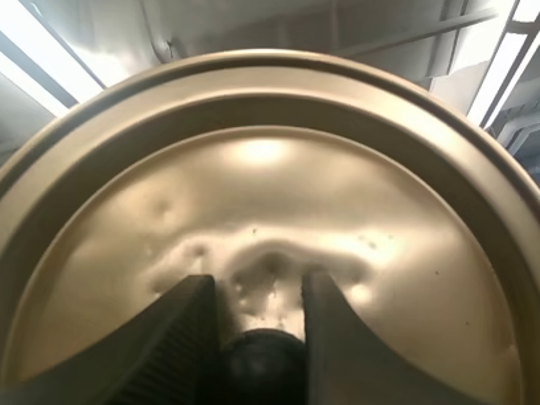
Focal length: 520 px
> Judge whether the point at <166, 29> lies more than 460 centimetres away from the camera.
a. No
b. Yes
a
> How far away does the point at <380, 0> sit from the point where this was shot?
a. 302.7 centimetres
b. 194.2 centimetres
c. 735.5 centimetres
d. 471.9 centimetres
b
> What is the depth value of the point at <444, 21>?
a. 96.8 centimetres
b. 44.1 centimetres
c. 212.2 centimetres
c
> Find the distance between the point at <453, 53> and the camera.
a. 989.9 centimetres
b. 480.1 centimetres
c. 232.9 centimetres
c
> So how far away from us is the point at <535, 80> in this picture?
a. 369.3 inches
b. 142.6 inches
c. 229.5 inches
b
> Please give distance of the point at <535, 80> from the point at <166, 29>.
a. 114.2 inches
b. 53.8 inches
a
